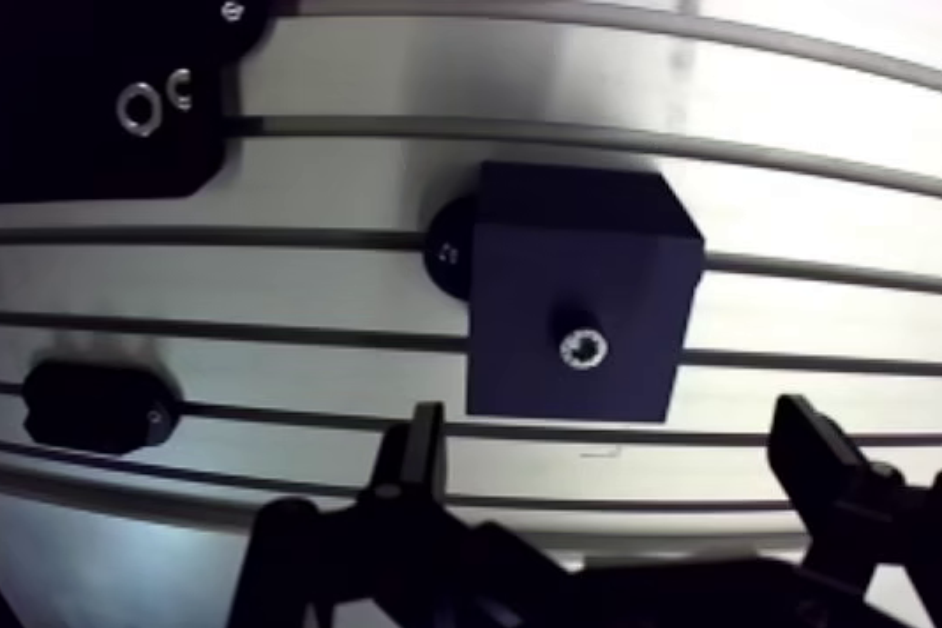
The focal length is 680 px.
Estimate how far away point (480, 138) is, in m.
0.265
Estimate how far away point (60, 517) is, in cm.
37.2
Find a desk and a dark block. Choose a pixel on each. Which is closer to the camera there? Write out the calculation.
Desk: at (912, 214), depth ≈ 27.0 cm
Dark block: at (533, 231), depth ≈ 20.8 cm
Depths: 20.8 < 27.0
Closer: dark block
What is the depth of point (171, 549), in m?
0.381
